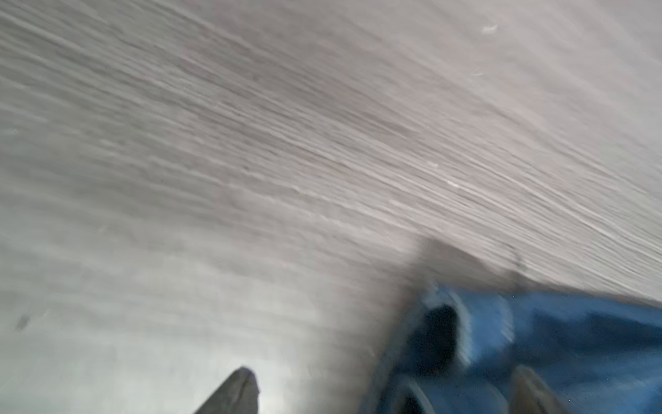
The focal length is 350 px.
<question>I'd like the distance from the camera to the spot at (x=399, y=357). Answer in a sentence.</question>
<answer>It's about 169 mm away.</answer>
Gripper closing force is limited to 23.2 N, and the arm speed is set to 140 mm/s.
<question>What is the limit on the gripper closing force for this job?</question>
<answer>23.2 N</answer>
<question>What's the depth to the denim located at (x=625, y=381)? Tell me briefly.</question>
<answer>Roughly 190 mm.</answer>
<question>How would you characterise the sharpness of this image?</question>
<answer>The image is noticeably blurred.</answer>
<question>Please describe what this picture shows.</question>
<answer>The picture shows a grey, streaked surface resembling wood grain, with a piece of blue fabric at the lower right and two dark gripper tips along the bottom edge.</answer>
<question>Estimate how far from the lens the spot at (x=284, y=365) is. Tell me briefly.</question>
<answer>Estimated at 155 mm.</answer>
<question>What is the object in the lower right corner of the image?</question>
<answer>It is a piece of blue fabric that resembles denim.</answer>
